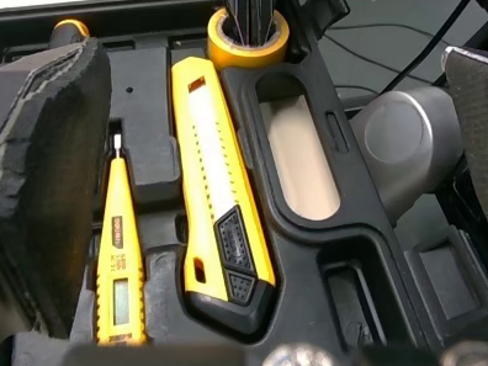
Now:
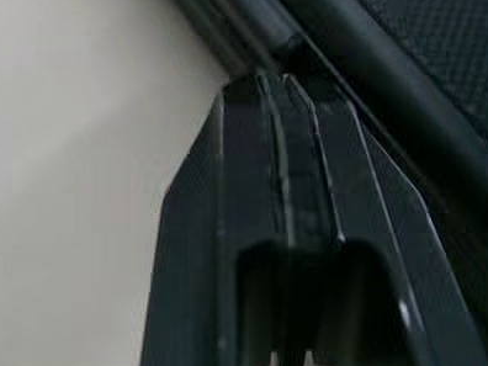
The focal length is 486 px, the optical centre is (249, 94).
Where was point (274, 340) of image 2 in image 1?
on the gripper
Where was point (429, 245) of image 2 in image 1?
on the gripper
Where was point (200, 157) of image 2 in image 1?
on the gripper
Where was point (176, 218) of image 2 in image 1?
on the gripper
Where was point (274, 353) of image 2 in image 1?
on the gripper
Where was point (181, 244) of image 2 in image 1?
on the gripper
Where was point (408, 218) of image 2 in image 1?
on the gripper
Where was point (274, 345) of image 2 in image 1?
on the gripper
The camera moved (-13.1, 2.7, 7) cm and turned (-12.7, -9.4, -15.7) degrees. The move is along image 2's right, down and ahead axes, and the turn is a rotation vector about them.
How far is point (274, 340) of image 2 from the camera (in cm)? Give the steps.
In image 1: it moves with the camera, so can't triangulate
Estimated depth ≈ 6.3 cm
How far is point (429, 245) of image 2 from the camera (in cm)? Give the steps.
In image 1: it moves with the camera, so can't triangulate
Estimated depth ≈ 5.9 cm
